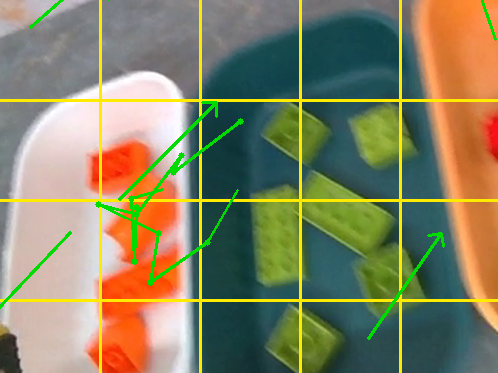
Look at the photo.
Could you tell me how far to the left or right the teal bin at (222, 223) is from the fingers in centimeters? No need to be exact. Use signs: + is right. -6
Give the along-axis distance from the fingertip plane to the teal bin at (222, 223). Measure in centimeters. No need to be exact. 27
